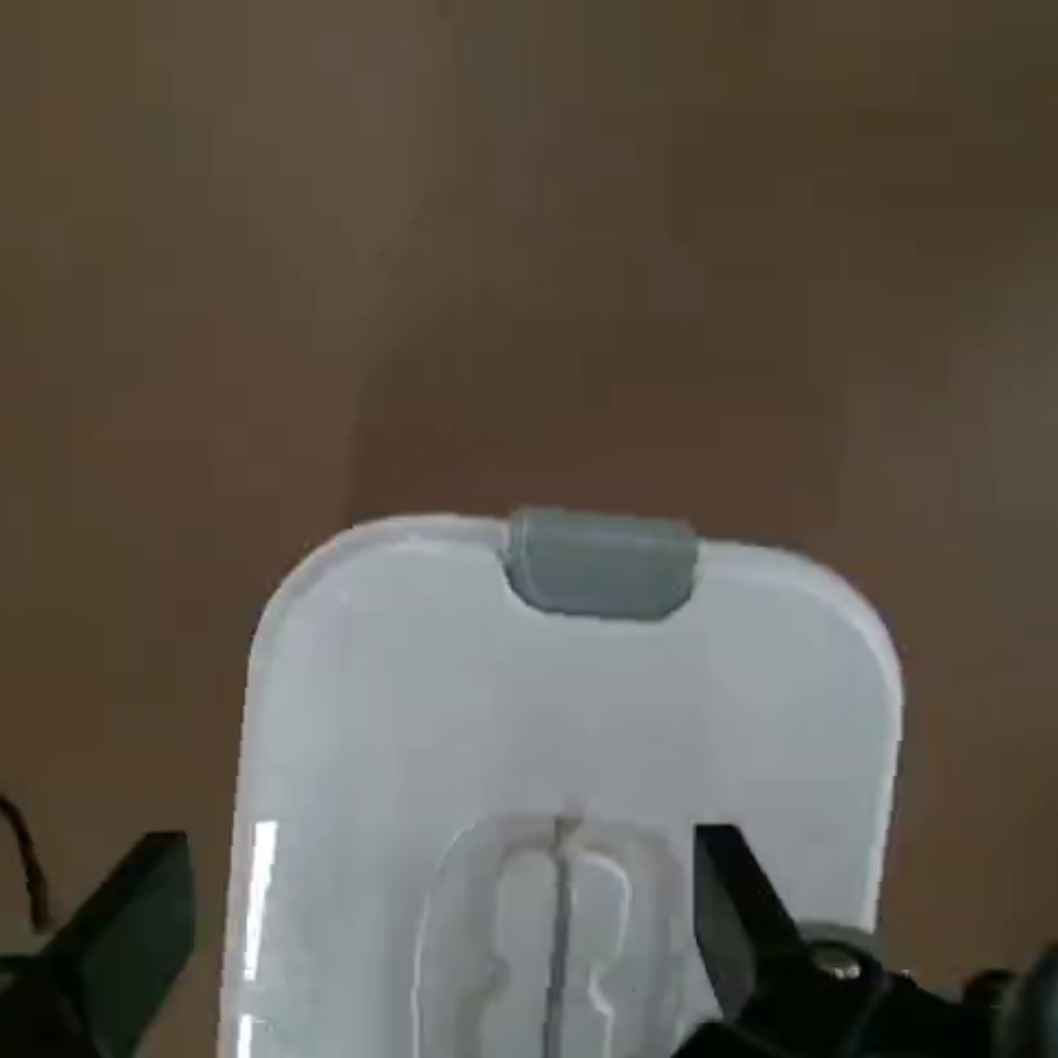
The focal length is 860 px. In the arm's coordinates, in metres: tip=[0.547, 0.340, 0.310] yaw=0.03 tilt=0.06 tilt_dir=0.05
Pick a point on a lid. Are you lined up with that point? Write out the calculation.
Lid: pixel (501, 715)
Going straight down, the gripper lands at: (447, 645)
Offset right in the image ≈ 0.018 m
Offset up in the image ≈ -0.026 m
Image right, in the arm's axes = (cos(yaw), sin(yaw)) = (cos(0.03), sin(0.03)) = (1.000, 0.030)
Image up, in the arm's axes = (-sin(yaw), cos(yaw)) = (-0.030, 1.000)
Move = offset right × image right + offset up × image up = 0.018 × (1.000, 0.030) + (-0.026) × (-0.030, 1.000) = (0.019, -0.025) m
Goal = tip + move = (0.547, 0.340) + (0.019, -0.025) = (0.566, 0.315) m
Length of the move = √(0.019² + (-0.025)²) = 0.031 m
Lined up (within 0.02 m)? 0.031 ≥ 0.02, so no
